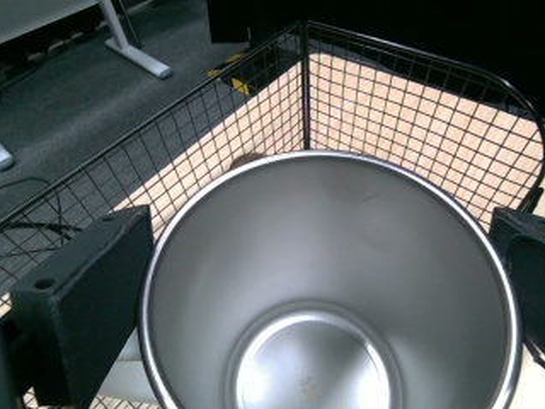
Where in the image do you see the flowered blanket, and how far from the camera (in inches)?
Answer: flowered blanket not found
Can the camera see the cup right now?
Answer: yes
